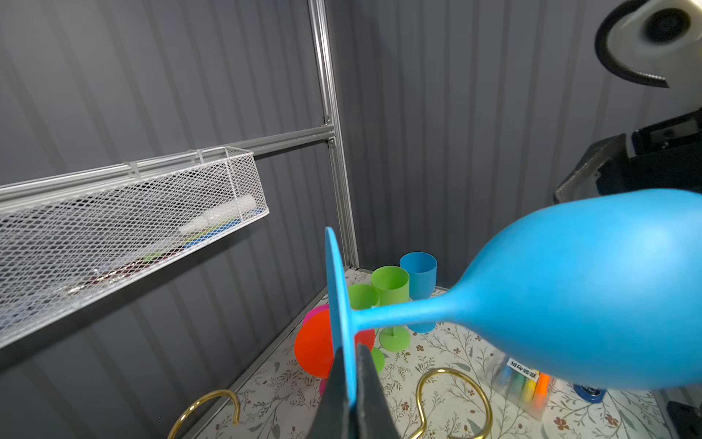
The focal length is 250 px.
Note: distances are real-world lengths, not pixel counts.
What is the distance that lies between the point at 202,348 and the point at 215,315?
0.062m

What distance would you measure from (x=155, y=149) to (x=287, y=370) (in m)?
0.490

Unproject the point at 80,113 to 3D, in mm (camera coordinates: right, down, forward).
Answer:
(-365, -134, 330)

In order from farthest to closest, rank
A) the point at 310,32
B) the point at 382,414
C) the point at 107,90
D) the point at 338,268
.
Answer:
the point at 310,32 > the point at 107,90 > the point at 338,268 > the point at 382,414

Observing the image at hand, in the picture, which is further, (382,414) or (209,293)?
(209,293)

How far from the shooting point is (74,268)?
0.904ft

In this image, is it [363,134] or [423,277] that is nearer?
[423,277]

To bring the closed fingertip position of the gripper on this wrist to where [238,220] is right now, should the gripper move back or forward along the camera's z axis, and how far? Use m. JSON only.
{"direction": "forward", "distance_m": 0.309}

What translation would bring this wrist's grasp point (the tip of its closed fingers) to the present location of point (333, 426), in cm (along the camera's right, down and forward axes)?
(-0.3, -0.4, -3.4)

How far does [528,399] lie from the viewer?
1.420 ft

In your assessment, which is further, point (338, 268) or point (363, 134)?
point (363, 134)

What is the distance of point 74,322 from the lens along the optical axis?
344 millimetres

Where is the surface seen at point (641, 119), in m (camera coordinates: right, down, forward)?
(0.529, -0.172, 0.448)

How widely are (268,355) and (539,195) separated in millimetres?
738

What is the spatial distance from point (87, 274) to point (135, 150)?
191mm

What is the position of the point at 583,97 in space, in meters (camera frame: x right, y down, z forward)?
(0.450, -0.222, 0.475)

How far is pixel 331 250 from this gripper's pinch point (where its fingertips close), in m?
0.041

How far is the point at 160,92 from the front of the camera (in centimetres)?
40.3

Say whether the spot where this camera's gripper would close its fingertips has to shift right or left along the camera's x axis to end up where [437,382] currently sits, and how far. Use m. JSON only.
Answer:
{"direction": "right", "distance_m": 0.172}

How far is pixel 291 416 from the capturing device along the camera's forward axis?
471mm

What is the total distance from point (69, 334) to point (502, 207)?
2.766 ft

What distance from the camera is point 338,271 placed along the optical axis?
9.3 cm

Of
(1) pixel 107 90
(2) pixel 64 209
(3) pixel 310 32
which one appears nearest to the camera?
(2) pixel 64 209

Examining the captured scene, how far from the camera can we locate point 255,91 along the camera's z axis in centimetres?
55.3

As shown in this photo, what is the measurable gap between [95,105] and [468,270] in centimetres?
50.0

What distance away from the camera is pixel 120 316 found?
1.271ft

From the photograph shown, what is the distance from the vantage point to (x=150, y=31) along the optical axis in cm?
38.4
